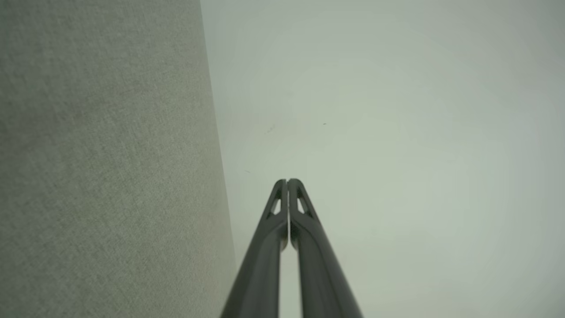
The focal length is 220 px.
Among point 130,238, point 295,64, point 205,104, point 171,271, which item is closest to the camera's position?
point 130,238

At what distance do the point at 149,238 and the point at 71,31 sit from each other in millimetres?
164

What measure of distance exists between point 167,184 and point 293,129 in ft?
1.206

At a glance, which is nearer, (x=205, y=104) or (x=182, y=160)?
(x=182, y=160)

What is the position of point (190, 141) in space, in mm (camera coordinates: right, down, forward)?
(-114, -18, 275)

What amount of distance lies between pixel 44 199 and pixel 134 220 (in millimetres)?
71

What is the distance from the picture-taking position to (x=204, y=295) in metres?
0.345

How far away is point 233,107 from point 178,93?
0.936ft

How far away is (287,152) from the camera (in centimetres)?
56.6

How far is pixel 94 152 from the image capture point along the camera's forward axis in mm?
135

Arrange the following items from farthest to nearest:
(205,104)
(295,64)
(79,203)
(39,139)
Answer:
(295,64) → (205,104) → (79,203) → (39,139)

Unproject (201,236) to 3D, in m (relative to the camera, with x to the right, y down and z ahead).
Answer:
(-0.118, 0.119, 0.322)

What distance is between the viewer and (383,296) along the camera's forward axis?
2.378ft

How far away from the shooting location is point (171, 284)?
0.234 metres

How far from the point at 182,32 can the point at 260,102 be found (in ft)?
0.892

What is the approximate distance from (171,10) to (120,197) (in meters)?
0.205

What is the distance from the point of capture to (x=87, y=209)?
132 mm

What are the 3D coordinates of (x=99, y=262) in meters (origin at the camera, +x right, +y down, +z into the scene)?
(-0.121, 0.071, 0.141)

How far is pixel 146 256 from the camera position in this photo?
0.189m

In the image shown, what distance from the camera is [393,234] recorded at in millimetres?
642

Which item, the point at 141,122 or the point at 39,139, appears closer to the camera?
the point at 39,139

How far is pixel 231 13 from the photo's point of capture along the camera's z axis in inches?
17.94

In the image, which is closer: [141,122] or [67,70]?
[67,70]
